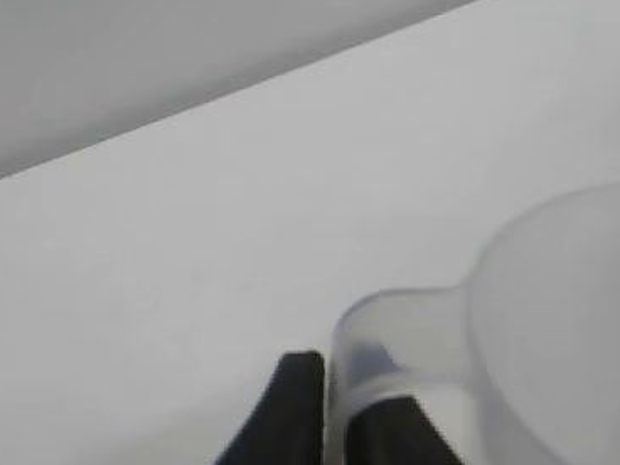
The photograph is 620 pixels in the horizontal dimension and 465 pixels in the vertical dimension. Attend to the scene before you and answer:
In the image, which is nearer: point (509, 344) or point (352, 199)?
point (509, 344)

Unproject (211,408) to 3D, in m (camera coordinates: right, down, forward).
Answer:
(-0.028, 0.051, 0.253)

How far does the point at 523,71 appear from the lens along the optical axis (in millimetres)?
358

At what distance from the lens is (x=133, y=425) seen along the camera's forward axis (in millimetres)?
251

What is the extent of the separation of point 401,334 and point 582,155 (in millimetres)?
105

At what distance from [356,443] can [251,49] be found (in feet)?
0.921

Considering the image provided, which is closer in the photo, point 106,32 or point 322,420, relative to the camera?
point 322,420

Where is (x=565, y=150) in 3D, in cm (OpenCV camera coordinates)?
(9.4, -3.0, 31.9)

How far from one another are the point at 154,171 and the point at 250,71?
0.210 feet

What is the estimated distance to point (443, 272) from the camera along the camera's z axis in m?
0.281

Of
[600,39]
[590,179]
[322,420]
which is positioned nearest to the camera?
[322,420]

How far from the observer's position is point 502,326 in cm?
26.6

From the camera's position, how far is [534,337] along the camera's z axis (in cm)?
26.3

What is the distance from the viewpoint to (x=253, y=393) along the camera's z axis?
256 mm

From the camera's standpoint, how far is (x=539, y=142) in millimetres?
324

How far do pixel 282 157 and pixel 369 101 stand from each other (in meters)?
0.047

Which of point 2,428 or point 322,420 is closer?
point 322,420

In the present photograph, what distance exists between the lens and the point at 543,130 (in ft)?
1.077

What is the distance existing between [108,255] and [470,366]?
12.9cm

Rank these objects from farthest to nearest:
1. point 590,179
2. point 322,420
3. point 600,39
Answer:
point 600,39
point 590,179
point 322,420

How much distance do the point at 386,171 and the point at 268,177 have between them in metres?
0.044

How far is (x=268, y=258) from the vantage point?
0.967 ft

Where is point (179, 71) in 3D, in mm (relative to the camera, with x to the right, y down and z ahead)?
(-52, -64, 348)
